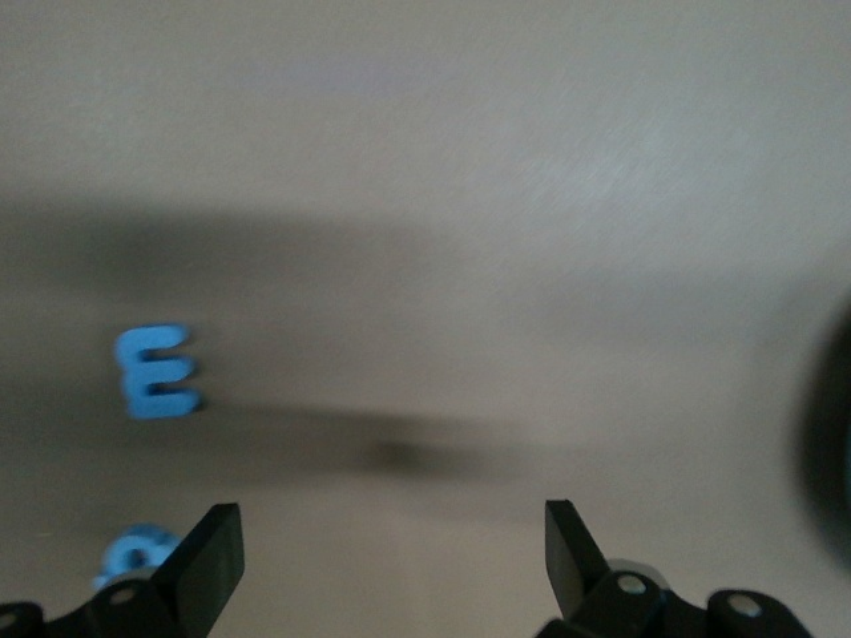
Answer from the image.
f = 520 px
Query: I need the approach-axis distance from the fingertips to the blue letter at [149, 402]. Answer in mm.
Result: 39 mm
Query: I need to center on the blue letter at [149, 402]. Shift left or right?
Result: Left
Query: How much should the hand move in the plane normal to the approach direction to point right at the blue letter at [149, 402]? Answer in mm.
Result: 97 mm left, 24 mm up
